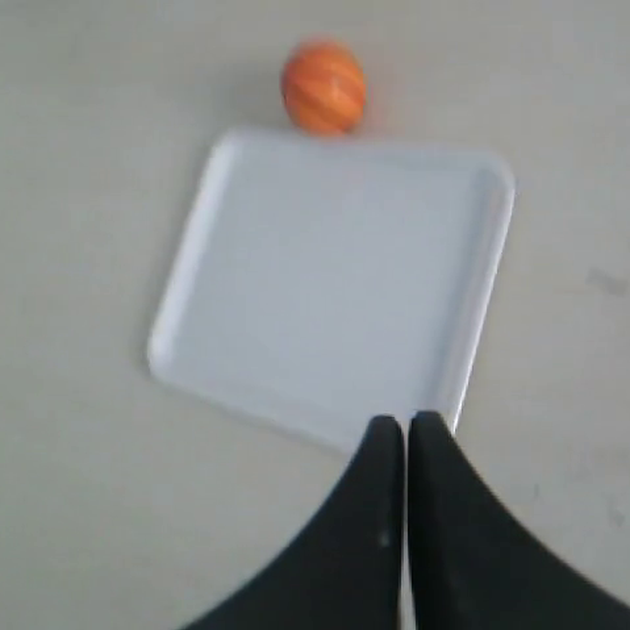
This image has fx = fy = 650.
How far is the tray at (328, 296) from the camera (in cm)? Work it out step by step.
True size ≈ 21.4 cm
Opposite edges: (290, 431), (364, 144)
Apparent size = √((364 - 290)² + (431 - 144)²) = 296 px
Depth = focal length × true size / apparent size = 650 × 21.4 / 296 = 47.0 cm
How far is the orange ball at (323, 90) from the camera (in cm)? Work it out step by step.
True size ≈ 6.7 cm
Opposite edges: (323, 41), (323, 134)
Apparent size = 134 - 41 = 93 px
Depth = focal length × true size / apparent size = 650 × 6.7 / 93 = 46.8 cm
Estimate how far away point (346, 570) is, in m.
0.071
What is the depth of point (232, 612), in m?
0.062
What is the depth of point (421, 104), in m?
0.473
